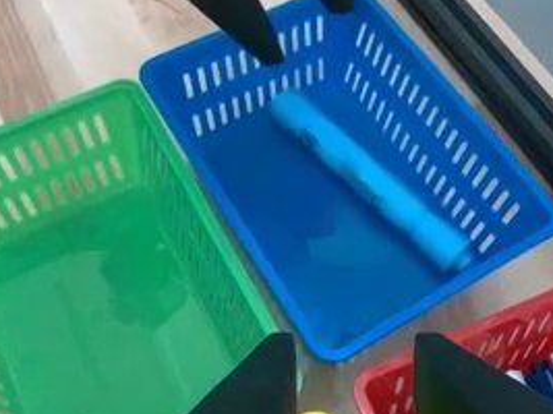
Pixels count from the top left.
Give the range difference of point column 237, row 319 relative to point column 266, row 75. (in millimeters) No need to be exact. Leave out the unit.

-65

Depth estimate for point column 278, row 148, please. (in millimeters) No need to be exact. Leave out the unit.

337

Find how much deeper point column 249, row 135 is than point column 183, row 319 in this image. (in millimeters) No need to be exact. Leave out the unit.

46

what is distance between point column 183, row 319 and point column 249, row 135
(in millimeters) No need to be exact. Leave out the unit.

100

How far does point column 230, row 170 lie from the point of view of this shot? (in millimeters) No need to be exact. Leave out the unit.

330

